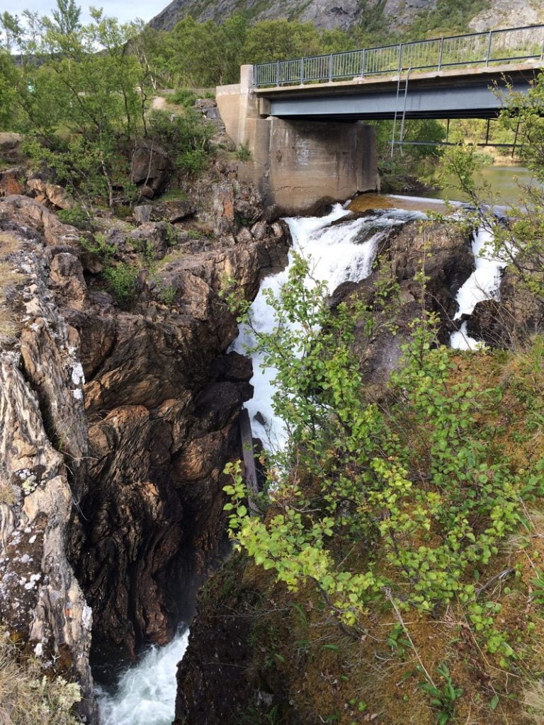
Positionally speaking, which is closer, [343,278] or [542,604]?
[542,604]

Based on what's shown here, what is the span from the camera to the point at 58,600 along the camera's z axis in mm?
3557

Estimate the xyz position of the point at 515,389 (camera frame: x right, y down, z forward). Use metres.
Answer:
(3.49, 0.39, 6.50)

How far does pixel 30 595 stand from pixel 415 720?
3.50 meters

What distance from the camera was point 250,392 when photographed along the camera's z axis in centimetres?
1720

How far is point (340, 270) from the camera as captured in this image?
65.8 feet

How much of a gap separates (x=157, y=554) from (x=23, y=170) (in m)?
17.5

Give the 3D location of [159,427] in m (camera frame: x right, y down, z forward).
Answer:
(-3.30, 1.93, 13.34)

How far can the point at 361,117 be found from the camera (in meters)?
21.6

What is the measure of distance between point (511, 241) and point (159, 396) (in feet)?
33.2

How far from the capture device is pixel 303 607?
18.7 feet

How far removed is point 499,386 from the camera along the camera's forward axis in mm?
5906

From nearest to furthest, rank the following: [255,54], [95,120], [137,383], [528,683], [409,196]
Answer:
[528,683]
[137,383]
[95,120]
[409,196]
[255,54]

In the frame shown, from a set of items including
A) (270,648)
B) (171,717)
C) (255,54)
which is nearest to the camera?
(270,648)

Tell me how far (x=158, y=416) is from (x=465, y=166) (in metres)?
10.3

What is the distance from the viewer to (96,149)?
20.7 metres

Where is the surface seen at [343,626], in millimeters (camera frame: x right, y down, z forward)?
(713, 2649, 4543)

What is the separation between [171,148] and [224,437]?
662 inches

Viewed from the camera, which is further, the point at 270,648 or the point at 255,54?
the point at 255,54

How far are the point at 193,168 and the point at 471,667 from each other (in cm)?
2359

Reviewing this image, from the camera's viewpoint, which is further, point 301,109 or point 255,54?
point 255,54

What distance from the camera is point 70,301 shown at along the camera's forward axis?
41.5ft

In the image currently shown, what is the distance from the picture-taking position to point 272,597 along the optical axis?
6.17 m
